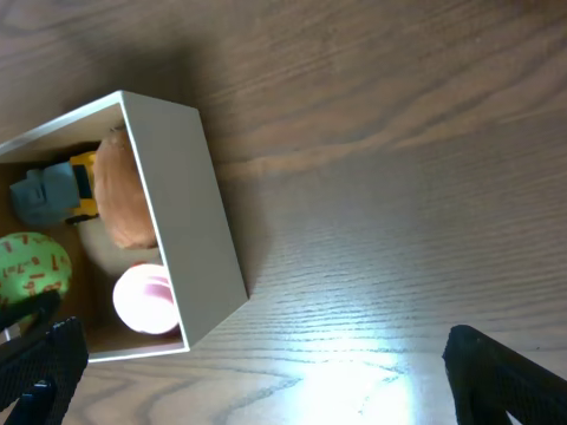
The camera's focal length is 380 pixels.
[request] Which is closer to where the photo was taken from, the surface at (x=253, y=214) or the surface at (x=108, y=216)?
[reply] The surface at (x=108, y=216).
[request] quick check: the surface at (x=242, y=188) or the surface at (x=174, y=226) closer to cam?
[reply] The surface at (x=174, y=226).
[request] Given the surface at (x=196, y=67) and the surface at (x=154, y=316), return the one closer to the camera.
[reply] The surface at (x=154, y=316).
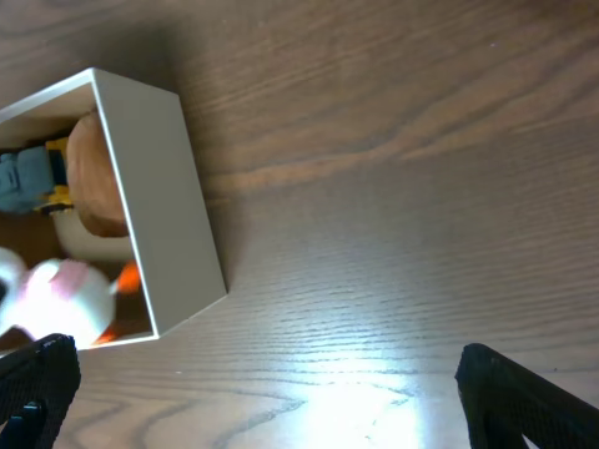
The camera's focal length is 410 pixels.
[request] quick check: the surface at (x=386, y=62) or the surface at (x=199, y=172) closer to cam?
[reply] The surface at (x=386, y=62).
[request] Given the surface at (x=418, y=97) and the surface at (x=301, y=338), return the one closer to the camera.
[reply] The surface at (x=418, y=97).
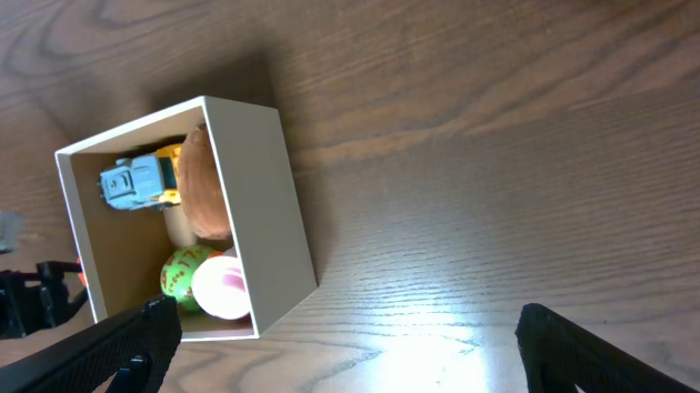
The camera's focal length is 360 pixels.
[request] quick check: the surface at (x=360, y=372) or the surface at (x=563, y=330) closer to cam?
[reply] The surface at (x=563, y=330).
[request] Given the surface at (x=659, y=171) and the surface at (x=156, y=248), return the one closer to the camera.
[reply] The surface at (x=659, y=171).
